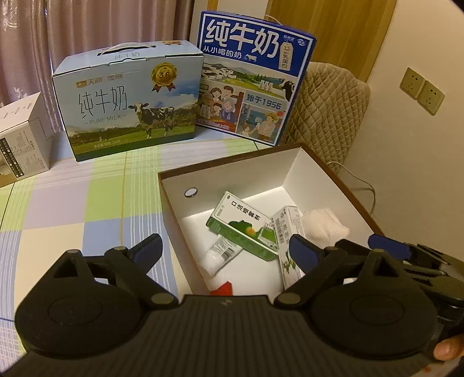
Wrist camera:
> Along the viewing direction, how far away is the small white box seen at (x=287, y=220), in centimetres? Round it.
approx. 29 centimetres
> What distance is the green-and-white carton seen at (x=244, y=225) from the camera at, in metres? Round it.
approx. 0.31 metres
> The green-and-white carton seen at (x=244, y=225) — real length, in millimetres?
approx. 109 millimetres
